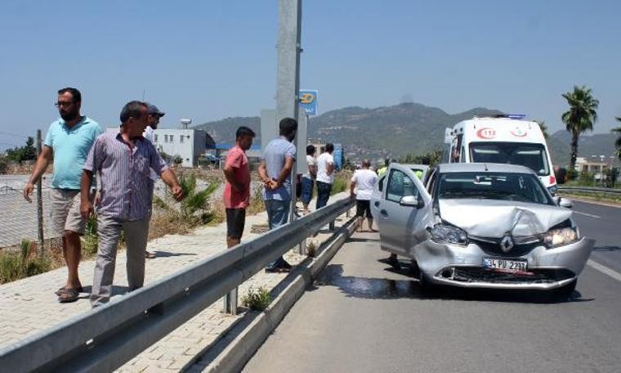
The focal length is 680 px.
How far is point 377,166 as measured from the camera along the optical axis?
2289cm

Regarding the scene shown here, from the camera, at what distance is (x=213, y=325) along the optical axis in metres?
5.82

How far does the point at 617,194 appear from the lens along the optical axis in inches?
1599

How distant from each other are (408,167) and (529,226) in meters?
2.89

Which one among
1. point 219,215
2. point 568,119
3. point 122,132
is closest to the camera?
point 122,132

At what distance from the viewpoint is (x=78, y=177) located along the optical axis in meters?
6.56

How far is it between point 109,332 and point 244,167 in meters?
4.92

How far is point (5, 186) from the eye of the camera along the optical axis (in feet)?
42.1

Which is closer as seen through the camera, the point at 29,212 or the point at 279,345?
the point at 279,345

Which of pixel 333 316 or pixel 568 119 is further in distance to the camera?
pixel 568 119

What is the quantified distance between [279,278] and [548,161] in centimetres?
1143

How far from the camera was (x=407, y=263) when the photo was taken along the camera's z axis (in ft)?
37.4

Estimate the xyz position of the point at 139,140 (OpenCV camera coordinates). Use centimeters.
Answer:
(-145, -39, 579)

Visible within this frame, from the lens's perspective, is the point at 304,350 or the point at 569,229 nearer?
the point at 304,350

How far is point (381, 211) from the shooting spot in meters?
10.4

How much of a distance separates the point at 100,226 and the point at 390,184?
6188 millimetres

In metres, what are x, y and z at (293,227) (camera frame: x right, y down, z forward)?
(-0.22, 0.53, 8.78)

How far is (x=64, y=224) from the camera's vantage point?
656 cm

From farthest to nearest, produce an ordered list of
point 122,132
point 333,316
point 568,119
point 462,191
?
point 568,119
point 462,191
point 333,316
point 122,132

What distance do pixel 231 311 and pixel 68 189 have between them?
197 centimetres

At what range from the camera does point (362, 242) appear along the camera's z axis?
1492 cm

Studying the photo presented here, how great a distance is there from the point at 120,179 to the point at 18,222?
8829mm

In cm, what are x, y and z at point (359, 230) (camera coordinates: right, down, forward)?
(127, 112, 1759)
